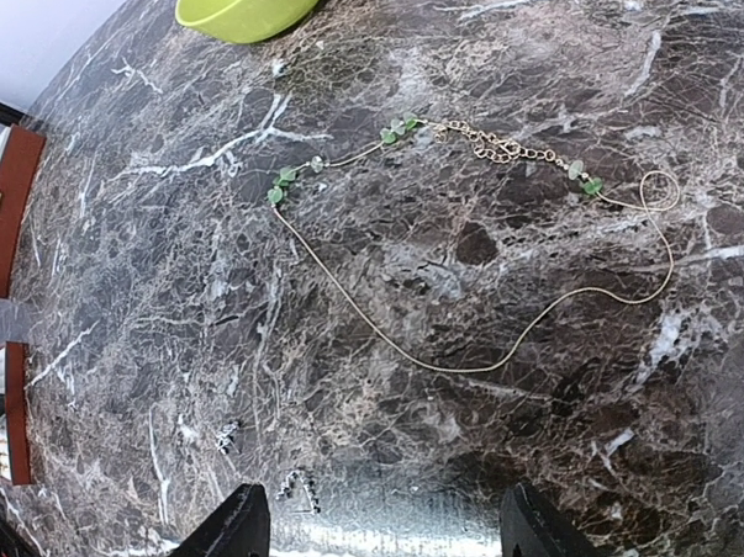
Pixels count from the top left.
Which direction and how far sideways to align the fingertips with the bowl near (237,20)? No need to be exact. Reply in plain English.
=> Should be 0.08 m left.
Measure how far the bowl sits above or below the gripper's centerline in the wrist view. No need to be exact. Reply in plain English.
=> 0.14 m up in the tool frame.
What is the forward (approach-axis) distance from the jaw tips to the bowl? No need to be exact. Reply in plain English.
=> The bowl is 0.17 m ahead.
